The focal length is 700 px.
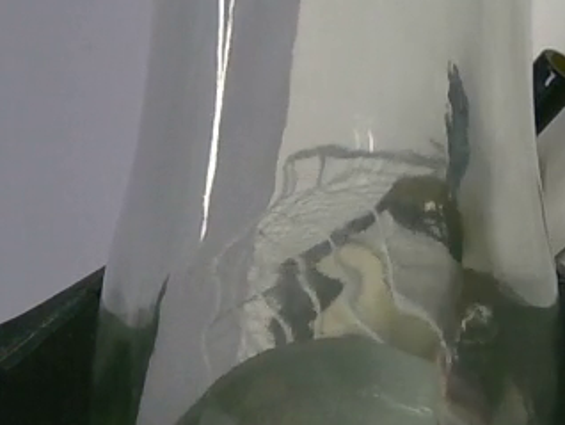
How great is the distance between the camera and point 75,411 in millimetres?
118

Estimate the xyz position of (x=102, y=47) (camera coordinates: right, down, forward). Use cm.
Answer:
(-15.9, -14.8, 64.0)

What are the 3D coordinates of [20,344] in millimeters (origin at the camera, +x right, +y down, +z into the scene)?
(-37, 19, 105)

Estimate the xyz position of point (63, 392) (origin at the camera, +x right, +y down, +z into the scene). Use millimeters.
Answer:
(-34, 28, 113)

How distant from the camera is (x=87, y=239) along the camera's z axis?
0.653 metres

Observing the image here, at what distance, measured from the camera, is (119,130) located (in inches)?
25.83

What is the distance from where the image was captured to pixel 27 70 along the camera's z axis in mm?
614

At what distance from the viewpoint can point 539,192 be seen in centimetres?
41.4

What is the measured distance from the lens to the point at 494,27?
0.422m

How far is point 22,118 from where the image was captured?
0.616m

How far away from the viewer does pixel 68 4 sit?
62.2cm

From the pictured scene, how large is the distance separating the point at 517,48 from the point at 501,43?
0.035ft

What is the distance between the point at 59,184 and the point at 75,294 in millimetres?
530

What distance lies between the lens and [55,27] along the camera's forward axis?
62.0 cm
